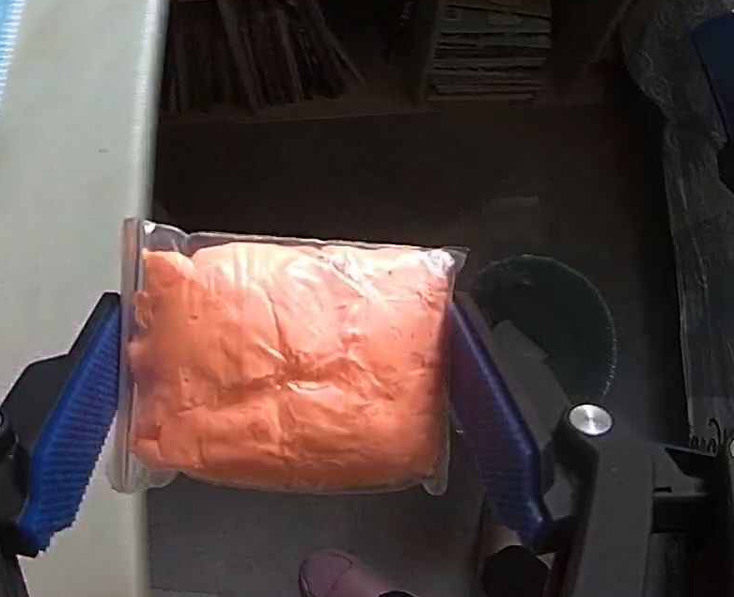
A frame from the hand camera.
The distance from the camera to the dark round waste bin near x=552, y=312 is 795 mm.
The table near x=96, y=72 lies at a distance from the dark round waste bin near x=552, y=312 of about 707 mm.
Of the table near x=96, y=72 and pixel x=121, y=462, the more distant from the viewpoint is the table near x=96, y=72.
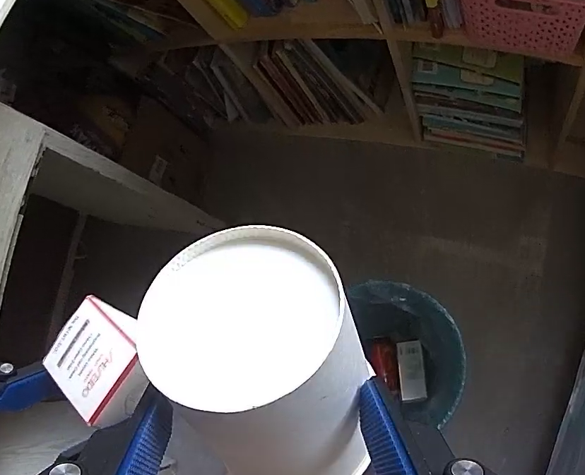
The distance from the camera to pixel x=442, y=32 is 537 mm.
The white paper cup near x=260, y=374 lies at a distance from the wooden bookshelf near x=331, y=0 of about 676 mm.
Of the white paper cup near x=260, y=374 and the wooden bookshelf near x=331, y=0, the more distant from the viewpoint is the wooden bookshelf.
